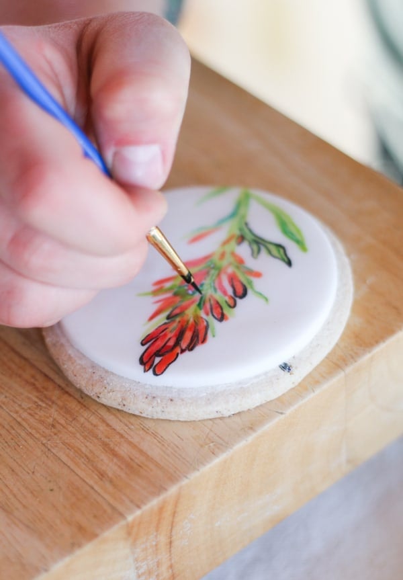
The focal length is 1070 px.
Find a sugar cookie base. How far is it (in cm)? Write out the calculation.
Pixel: (205, 395)
Edges: (81, 390), (336, 341)
Size in pixels = √((336 − 81)² + (390 − 341)²) = 260 px
Physical size ≈ 5.9 cm
Distance from the camera = focal length × physical size ÷ size in pixels = 1070 × 5.9 ÷ 260 = 24.3 cm
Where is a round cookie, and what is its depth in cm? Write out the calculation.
Pixel: (219, 326)
Edges: (74, 383), (340, 246)
Size in pixels = √((340 − 74)² + (383 − 246)²) = 299 px
Physical size ≈ 7.1 cm
Distance from the camera = focal length × physical size ÷ size in pixels = 1070 × 7.1 ÷ 299 = 25.4 cm
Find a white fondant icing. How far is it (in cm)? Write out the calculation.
Pixel: (250, 314)
Edges: (75, 346), (335, 259)
Size in pixels = √((335 − 75)² + (346 − 259)²) = 274 px
Physical size ≈ 6.5 cm
Distance from the camera = focal length × physical size ÷ size in pixels = 1070 × 6.5 ÷ 274 = 25.4 cm
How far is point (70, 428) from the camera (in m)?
0.243
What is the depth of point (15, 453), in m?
0.239
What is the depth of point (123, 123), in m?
0.216
